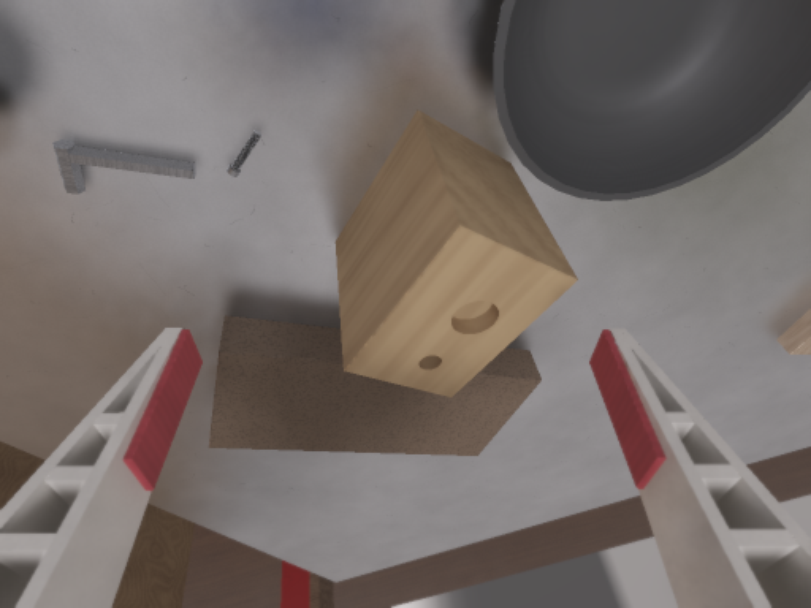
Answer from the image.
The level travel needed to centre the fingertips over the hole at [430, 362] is 3.9 centimeters.
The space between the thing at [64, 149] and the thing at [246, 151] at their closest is 1.1 centimeters.
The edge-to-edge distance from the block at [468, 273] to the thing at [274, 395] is 4.4 centimeters.
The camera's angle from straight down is 46°.
